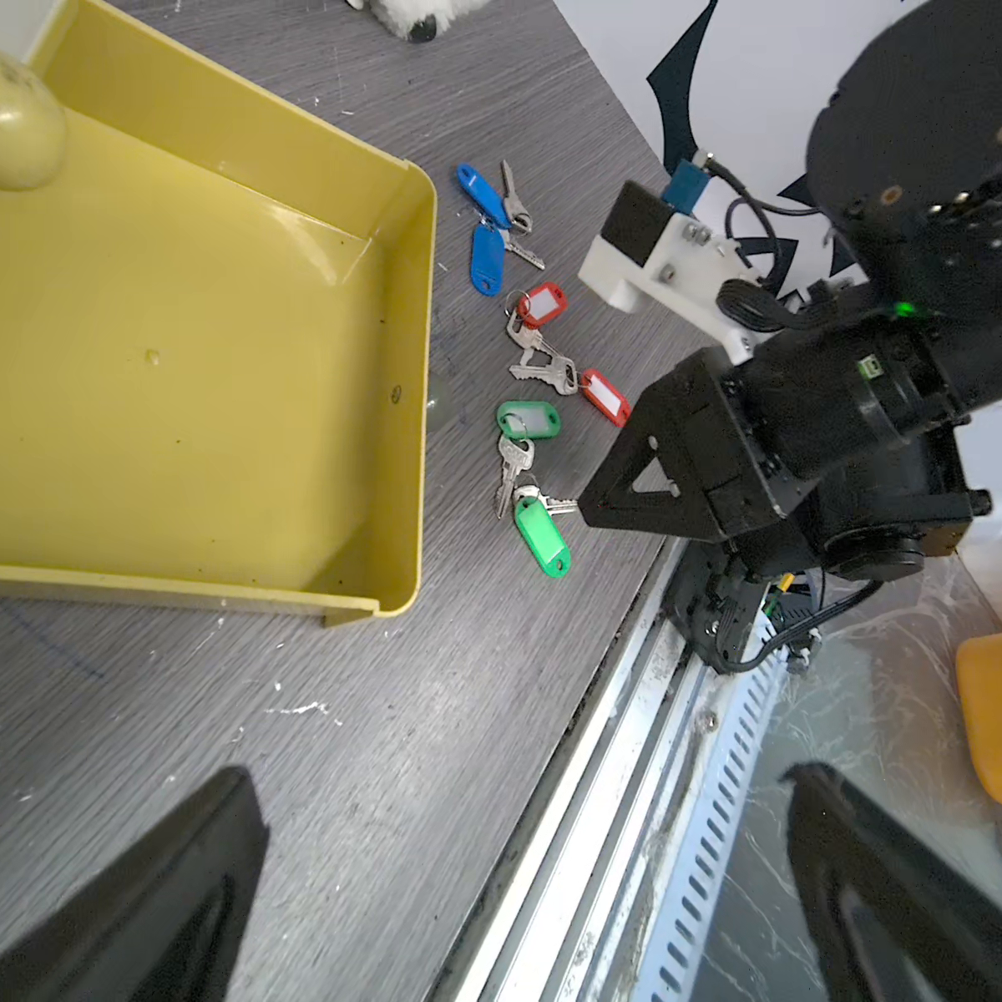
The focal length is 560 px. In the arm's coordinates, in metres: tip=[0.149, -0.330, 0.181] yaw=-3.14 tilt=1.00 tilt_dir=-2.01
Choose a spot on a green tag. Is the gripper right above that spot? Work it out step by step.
Green tag: at (535, 523)
Spot straight below the gripper: (282, 759)
Error right in the picture ≈ 0.122 m
Error up in the picture ≈ 0.114 m
Picture right, in the arm's axes = (cos(yaw), sin(yaw)) = (cos(-3.14), sin(-3.14)) = (-1.000, -0.002)
Picture up, in the arm's axes = (-sin(yaw), cos(yaw)) = (0.002, -1.000)
Move = error right * picture right + error up * picture up = 0.122 * (-1.000, -0.002) + 0.114 * (0.002, -1.000) = (-0.122, -0.114) m
Target = tip + move = (0.149, -0.330) + (-0.122, -0.114) = (0.027, -0.444) m
Distance to move = sqrt((-0.122)^2 + (-0.114)^2) = 0.167 m
Lined up (within 0.02 m)? 0.167 >= 0.02, so no
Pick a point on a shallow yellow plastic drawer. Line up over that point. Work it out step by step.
Shallow yellow plastic drawer: at (129, 415)
Spot straight below the gripper: (282, 759)
Error right in the picture ≈ -0.080 m
Error up in the picture ≈ 0.119 m
Picture right, in the arm's axes = (cos(yaw), sin(yaw)) = (cos(-3.14), sin(-3.14)) = (-1.000, -0.002)
Picture up, in the arm's axes = (-sin(yaw), cos(yaw)) = (0.002, -1.000)
Move = error right * picture right + error up * picture up = -0.080 * (-1.000, -0.002) + 0.119 * (0.002, -1.000) = (0.080, -0.119) m
Target = tip + move = (0.149, -0.330) + (0.080, -0.119) = (0.229, -0.449) m
Distance to move = sqrt(0.080^2 + (-0.119)^2) = 0.143 m
Lined up to begin with (within 0.02 m)? 0.143 >= 0.02, so no
